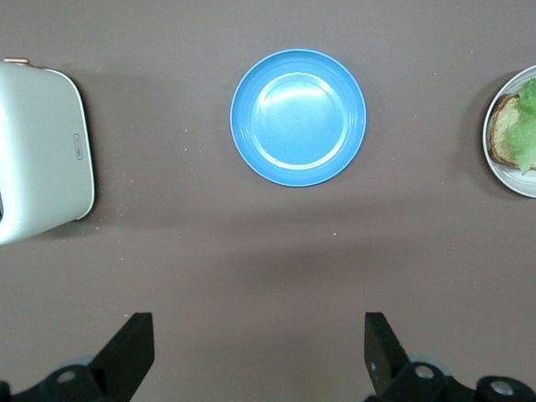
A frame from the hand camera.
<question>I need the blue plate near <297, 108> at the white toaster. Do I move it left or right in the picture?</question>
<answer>Left</answer>
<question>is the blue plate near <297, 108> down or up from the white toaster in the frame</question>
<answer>Up</answer>
